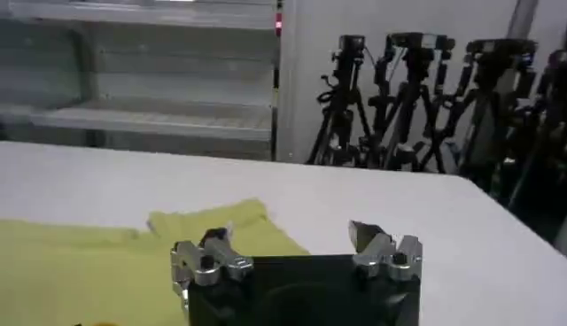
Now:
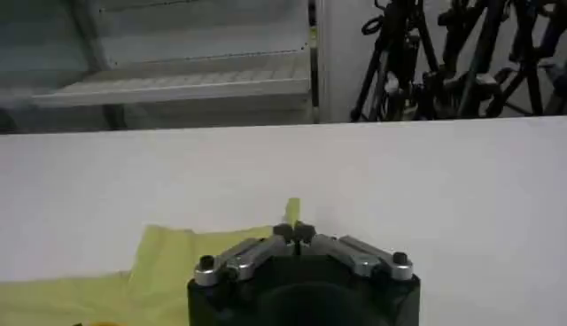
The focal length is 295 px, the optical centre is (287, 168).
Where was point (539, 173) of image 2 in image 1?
[377, 199]
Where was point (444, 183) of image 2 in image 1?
[326, 199]
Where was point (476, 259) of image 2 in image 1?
[325, 229]
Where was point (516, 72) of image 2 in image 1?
[428, 145]
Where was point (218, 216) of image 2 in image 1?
[197, 204]
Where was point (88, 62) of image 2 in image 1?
[81, 91]
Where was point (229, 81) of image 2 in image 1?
[206, 124]
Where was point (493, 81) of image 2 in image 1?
[411, 149]
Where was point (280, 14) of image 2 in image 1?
[255, 77]
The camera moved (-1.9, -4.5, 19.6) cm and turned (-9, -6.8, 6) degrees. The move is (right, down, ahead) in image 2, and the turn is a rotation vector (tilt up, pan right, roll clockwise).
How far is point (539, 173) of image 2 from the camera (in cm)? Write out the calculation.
Same point in image 1: (377, 199)
Lens distortion: small
With the camera's turn undone = (377, 199) rotated by (9, 6.8, -6) degrees = (417, 141)
Disparity in x = 417 - 539 = -122 px
Pixels from centre = 417 - 287 = 130 px
Depth = (focal length * move right - pixels from centre * move ahead) / disparity = (295 * (-1.9) - 130 * 19.6) / (-122) = (-560.5 - 2548) / (-122) = -3108.5 / (-122) = 25.5 cm
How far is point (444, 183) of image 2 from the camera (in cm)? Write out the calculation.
Same point in image 1: (326, 199)
Lens distortion: small
With the camera's turn undone = (326, 199) rotated by (9, 6.8, -6) degrees = (363, 147)
Disparity in x = 363 - 444 = -81 px
Pixels from centre = 363 - 287 = 76 px
Depth = (focal length * move right - pixels from centre * move ahead) / disparity = (295 * (-1.9) - 76 * 19.6) / (-81) = (-560.5 - 1489.6) / (-81) = -2050.1 / (-81) = 25.3 cm
